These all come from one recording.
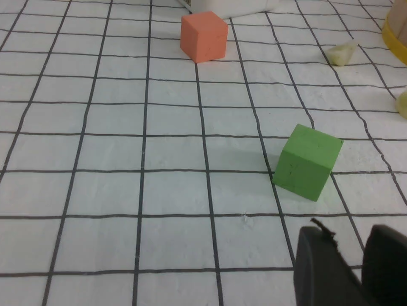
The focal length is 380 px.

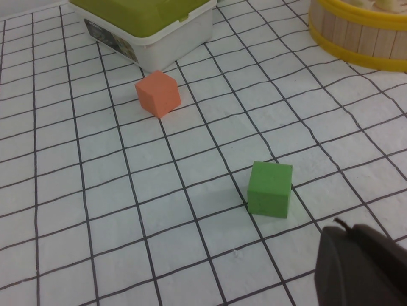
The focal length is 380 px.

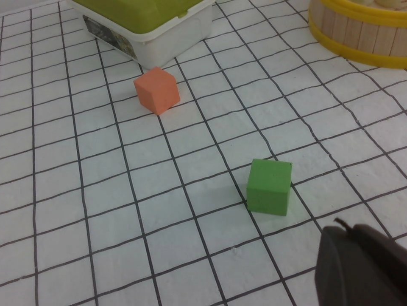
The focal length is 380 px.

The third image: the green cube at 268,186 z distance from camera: 32.0 centimeters
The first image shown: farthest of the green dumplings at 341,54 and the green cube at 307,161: the green dumplings
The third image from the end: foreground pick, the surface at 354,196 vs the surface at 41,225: the surface at 41,225
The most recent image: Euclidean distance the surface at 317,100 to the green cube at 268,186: 16.5 centimeters
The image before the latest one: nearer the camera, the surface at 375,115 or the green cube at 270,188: the green cube at 270,188
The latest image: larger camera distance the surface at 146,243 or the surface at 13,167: the surface at 13,167
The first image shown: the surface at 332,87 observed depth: 39.3 centimeters
